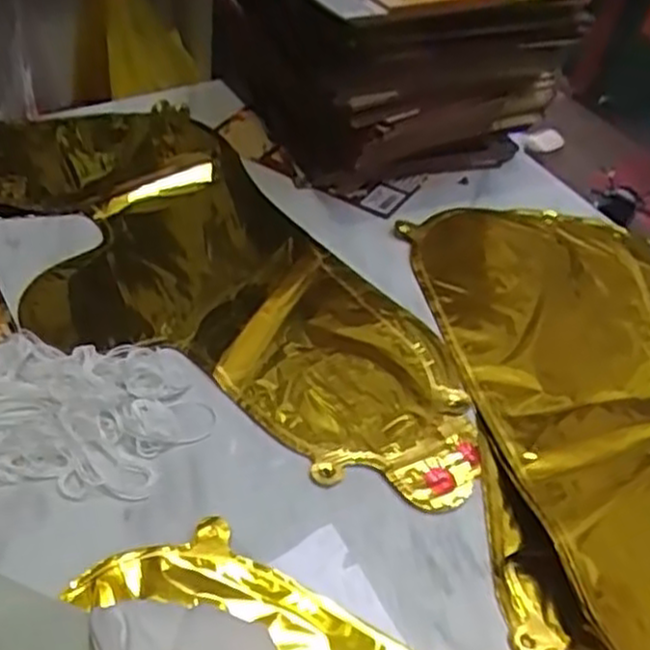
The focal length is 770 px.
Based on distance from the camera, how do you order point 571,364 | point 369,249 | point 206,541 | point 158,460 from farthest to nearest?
point 369,249, point 571,364, point 158,460, point 206,541

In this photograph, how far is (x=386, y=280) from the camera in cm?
51.5

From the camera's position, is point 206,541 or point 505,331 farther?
point 505,331

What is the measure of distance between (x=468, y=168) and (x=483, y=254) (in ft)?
0.357

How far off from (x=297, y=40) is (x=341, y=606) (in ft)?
1.186

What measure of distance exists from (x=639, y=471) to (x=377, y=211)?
0.249 m

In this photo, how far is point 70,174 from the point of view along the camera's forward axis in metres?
0.607

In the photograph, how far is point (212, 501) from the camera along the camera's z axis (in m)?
0.378

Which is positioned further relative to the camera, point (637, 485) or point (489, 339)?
point (489, 339)

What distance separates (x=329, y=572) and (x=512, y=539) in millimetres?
93

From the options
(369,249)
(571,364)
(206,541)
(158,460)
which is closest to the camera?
(206,541)

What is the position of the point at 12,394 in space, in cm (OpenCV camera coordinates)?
(-16.9, 3.7, 39.6)

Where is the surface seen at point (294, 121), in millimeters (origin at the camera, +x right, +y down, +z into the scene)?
(-23, -144, 562)

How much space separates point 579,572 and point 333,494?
0.119 m

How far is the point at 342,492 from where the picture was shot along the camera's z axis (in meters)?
0.390

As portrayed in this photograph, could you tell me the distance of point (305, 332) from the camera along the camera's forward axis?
0.467 metres

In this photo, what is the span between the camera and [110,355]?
41.8 centimetres

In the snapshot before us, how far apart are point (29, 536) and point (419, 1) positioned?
36.7 cm

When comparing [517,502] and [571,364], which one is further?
[571,364]

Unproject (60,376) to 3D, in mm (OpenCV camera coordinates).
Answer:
(-143, 28, 402)

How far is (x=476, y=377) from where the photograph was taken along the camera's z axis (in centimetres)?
45.8

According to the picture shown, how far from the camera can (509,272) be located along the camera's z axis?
1.733 ft

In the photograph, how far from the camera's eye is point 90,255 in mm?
492
